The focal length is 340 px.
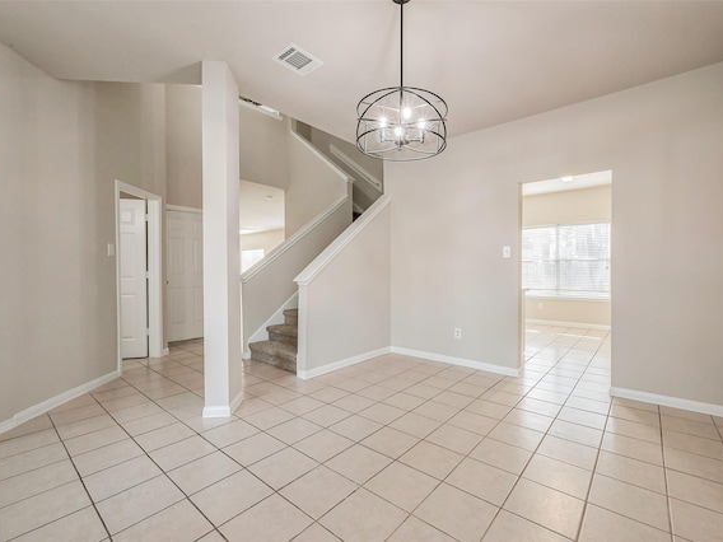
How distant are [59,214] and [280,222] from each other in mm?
6820

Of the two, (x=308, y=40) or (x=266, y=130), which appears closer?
(x=308, y=40)

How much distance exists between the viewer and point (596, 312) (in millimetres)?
6117

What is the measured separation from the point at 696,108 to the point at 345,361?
3.94 m

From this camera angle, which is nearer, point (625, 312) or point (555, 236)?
point (625, 312)

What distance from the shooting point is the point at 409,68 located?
8.68 ft

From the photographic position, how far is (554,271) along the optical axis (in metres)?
6.77

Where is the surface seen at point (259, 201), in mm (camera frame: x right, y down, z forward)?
(-2157, -1473, 7214)

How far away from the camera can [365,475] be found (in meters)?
1.91

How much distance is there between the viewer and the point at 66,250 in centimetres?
308

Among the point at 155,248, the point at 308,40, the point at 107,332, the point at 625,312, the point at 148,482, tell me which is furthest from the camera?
the point at 155,248

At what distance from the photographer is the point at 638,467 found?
1924 millimetres

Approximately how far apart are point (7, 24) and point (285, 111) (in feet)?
6.36

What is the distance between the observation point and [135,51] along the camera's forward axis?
8.32ft

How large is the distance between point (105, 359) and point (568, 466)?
4152 millimetres

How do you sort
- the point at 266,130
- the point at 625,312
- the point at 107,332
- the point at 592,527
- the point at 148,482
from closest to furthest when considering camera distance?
the point at 592,527 → the point at 148,482 → the point at 625,312 → the point at 107,332 → the point at 266,130

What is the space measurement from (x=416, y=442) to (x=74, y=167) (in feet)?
12.3

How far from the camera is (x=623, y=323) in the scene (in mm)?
2923

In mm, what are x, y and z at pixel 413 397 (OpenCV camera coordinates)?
(471, 1142, 3009)

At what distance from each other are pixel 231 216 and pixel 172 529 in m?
2.02

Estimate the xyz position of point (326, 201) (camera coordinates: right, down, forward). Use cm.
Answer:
(-60, -121, 587)

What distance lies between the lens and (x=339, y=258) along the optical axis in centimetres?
391
